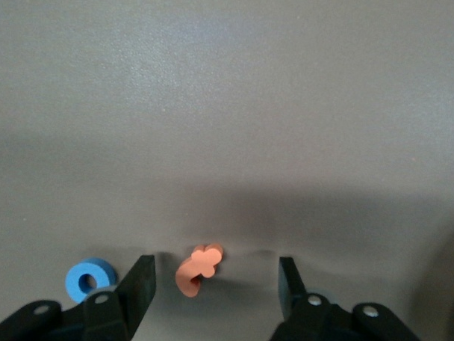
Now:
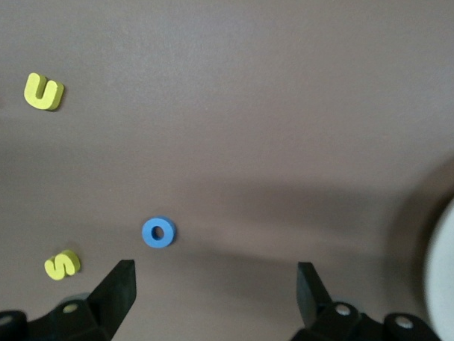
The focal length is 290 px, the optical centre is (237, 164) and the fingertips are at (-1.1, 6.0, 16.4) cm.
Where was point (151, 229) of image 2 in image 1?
[79, 278]
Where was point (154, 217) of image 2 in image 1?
[84, 262]
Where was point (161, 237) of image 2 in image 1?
[93, 288]
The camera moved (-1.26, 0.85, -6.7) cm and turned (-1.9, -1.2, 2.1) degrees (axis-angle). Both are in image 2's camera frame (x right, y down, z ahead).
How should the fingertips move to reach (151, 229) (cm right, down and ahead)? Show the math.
In image 1: (79, 278)
Lens distortion: small
Corrected for the turn = (79, 278) rotated by (1.9, 1.2, -2.1) degrees = (93, 271)
Shift in x = 93 - 151 = -58 px
Pixels from centre = 93 - 237 = -144 px
Depth = (focal length * move right - pixels from centre * move ahead) / shift = (290 * (-1.26) - (-144) * (-6.7)) / (-58) = (-365.4 - 964.8) / (-58) = -1330.2 / (-58) = 22.9 cm
Right of the camera = (x - centre x) * depth / focal length = (151 - 237) * 22.9 / 290 = -6.8 cm
Down from the camera = (y - centre y) * depth / focal length = (229 - 164) * 22.9 / 290 = 5.1 cm
From the fingertips = (right, down, depth) - fingertips = (-6.8, 5.1, 22.9) - (-1.1, 6.0, 16.4) = (-5.7, -0.9, 6.5) cm
Between the fingers? no
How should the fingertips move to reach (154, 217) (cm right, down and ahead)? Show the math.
In image 1: (84, 262)
Lens distortion: small
Corrected for the turn = (84, 262) rotated by (1.9, 1.2, -2.1) degrees = (97, 256)
Shift in x = 97 - 154 = -57 px
Pixels from centre = 97 - 237 = -140 px
Depth = (focal length * move right - pixels from centre * move ahead) / shift = (290 * (-1.26) - (-140) * (-6.7)) / (-57) = (-365.4 - 938) / (-57) = -1303.4 / (-57) = 22.9 cm
Right of the camera = (x - centre x) * depth / focal length = (154 - 237) * 22.9 / 290 = -6.6 cm
Down from the camera = (y - centre y) * depth / focal length = (217 - 164) * 22.9 / 290 = 4.2 cm
From the fingertips = (right, down, depth) - fingertips = (-6.6, 4.2, 22.9) - (-1.1, 6.0, 16.4) = (-5.5, -1.8, 6.5) cm
Between the fingers? no
